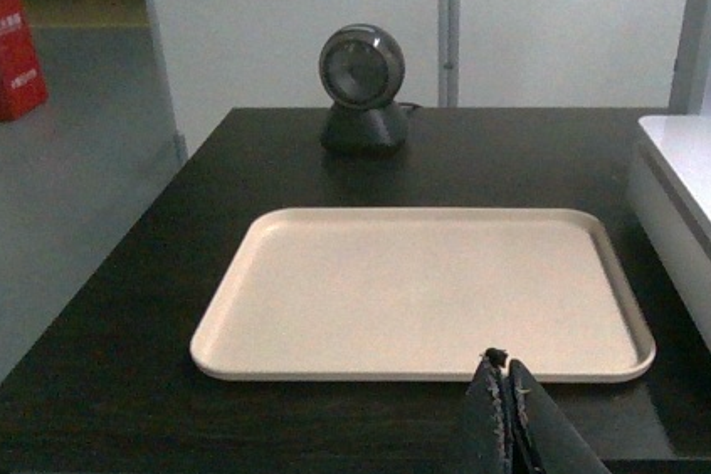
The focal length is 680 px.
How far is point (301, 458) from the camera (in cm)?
37.7
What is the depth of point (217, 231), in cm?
60.3
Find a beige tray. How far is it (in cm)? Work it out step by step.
Pixel: (352, 293)
Edge pixels: (216, 293), (631, 295)
Size in pixels = sqrt((631 - 216)^2 + (295 - 293)^2) = 415 px
Physical size ≈ 30.3 cm
Distance = focal length * physical size / size in pixels = 680 * 30.3 / 415 = 49.6 cm
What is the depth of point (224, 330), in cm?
46.9
